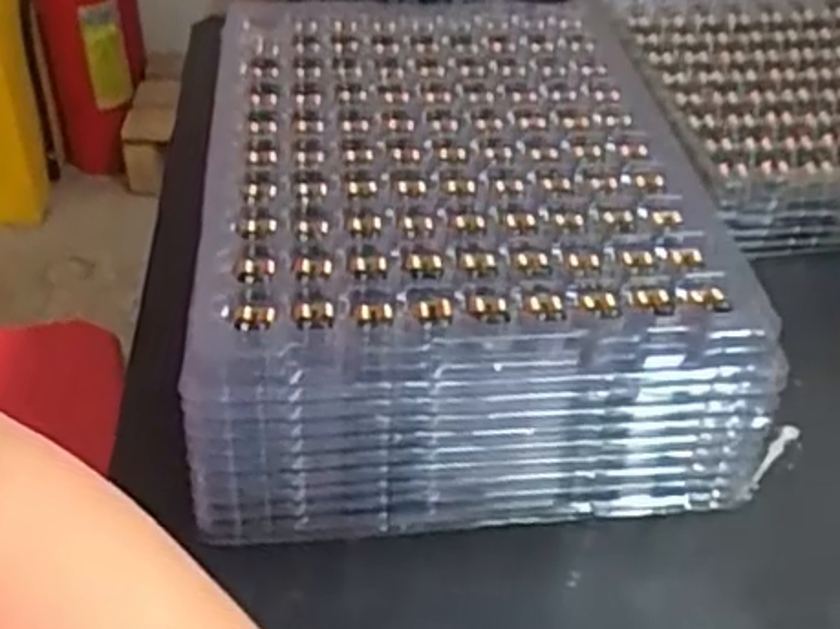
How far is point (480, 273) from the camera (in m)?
0.512
